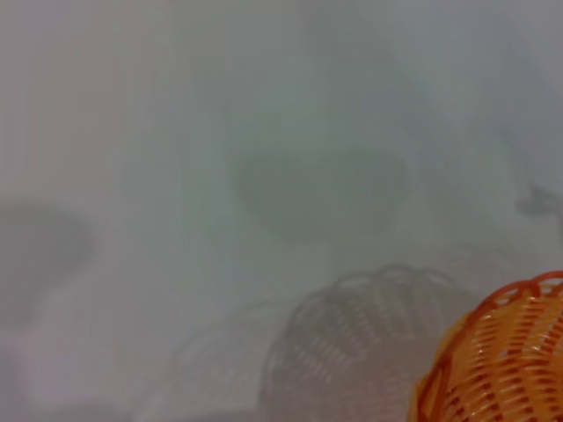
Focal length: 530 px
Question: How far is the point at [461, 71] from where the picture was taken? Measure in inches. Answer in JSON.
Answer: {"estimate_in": 16.0}

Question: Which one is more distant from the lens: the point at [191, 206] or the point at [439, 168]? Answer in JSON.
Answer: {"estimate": "point at [439, 168]"}

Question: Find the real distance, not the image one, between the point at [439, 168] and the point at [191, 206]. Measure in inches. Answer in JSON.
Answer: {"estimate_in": 7.1}

